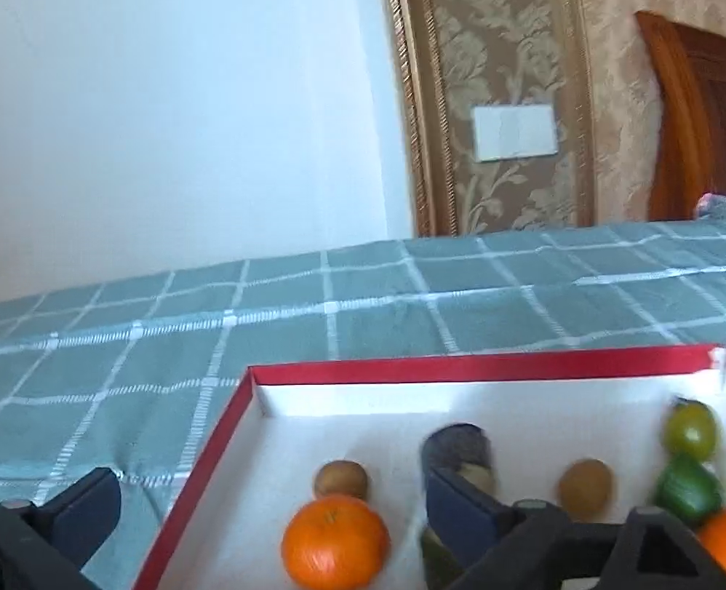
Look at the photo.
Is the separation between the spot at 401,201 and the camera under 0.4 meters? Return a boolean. False
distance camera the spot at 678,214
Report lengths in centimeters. 104.0 centimeters
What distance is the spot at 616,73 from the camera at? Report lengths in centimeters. 100.3 centimeters
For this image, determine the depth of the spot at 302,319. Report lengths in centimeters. 47.0 centimeters
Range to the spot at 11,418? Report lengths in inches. 13.5 inches
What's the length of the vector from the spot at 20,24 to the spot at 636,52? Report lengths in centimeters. 118.4 centimeters
